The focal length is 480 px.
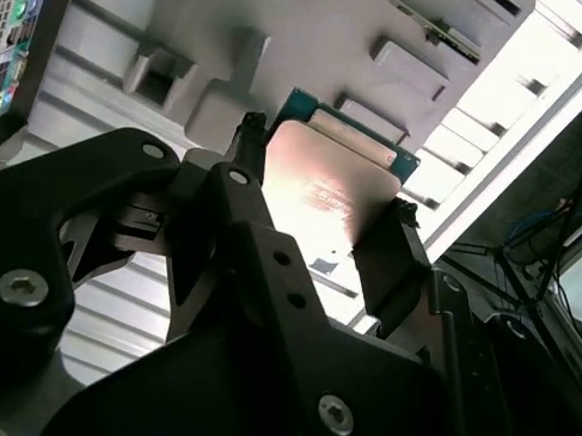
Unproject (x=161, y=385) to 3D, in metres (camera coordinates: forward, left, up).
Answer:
(0.064, 0.017, -0.023)

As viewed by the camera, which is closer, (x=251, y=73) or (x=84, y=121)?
(x=251, y=73)

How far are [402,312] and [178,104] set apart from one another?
10.92 inches

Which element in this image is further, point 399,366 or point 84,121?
point 84,121

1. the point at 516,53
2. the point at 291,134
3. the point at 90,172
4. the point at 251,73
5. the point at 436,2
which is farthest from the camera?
the point at 516,53

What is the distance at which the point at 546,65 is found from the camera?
1.121ft

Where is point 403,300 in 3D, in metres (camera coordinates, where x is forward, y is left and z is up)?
(0.128, -0.030, -0.022)

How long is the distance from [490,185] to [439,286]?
1.030 feet

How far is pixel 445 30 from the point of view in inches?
11.94

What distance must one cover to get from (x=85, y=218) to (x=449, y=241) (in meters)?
0.386

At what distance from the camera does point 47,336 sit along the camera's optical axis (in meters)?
0.061

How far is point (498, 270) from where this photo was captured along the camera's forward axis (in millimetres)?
1374

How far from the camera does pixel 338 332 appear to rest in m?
0.085

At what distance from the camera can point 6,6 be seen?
0.862 ft

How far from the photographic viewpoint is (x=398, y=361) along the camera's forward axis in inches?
3.40

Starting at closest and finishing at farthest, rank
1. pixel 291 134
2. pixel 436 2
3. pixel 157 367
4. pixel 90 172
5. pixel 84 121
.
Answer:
pixel 157 367, pixel 90 172, pixel 291 134, pixel 436 2, pixel 84 121

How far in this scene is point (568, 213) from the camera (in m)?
1.224

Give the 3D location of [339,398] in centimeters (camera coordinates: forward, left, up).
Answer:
(6.5, -0.7, -2.5)

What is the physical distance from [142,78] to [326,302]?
10.64 inches

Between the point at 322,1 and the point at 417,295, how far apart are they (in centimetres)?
25.2

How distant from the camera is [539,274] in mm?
1479

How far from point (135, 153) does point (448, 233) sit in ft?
1.203

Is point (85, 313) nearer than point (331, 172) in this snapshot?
No
